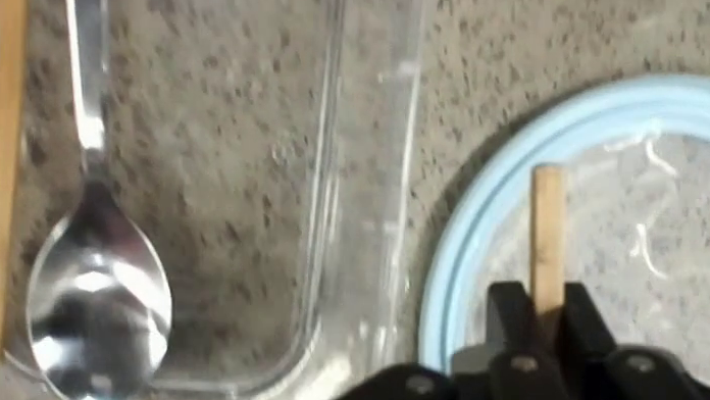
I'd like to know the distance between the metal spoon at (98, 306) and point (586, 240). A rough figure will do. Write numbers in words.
Seventeen centimetres
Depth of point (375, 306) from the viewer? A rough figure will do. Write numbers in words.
Twenty-six centimetres
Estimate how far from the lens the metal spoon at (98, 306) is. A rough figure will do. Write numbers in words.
Twenty-two centimetres
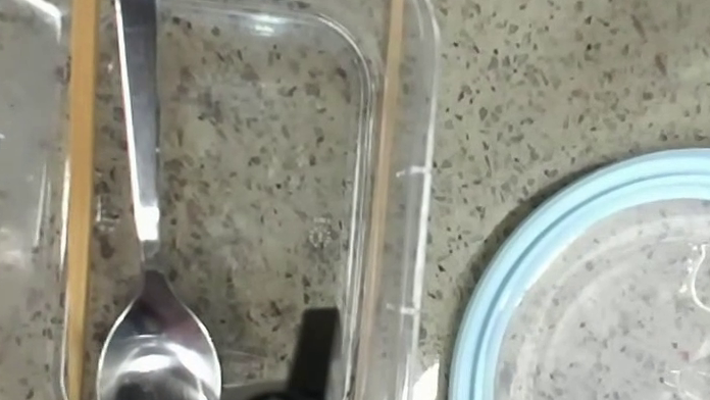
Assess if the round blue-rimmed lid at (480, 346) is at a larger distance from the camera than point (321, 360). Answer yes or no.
Yes
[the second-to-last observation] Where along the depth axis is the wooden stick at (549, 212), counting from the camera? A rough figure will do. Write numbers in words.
Sixteen centimetres
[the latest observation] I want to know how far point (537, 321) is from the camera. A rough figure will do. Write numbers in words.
Twenty-eight centimetres
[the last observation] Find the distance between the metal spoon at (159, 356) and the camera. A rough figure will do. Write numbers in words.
Twenty-five centimetres
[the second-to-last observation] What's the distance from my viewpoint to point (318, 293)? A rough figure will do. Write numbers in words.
Twenty-six centimetres
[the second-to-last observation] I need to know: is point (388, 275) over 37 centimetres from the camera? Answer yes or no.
No
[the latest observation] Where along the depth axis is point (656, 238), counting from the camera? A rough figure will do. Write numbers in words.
Twenty-eight centimetres
